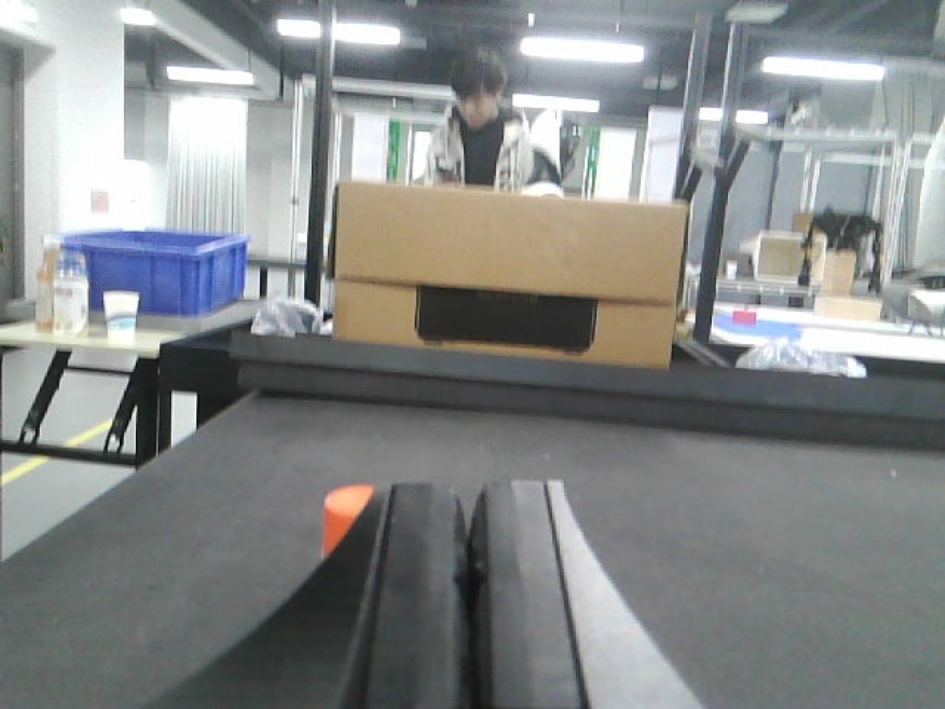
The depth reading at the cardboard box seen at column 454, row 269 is 3.2 feet.
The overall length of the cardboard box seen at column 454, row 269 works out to 1.5 feet.
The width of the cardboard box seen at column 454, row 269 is 0.7 feet.
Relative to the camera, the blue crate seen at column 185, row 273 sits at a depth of 5.3 feet.
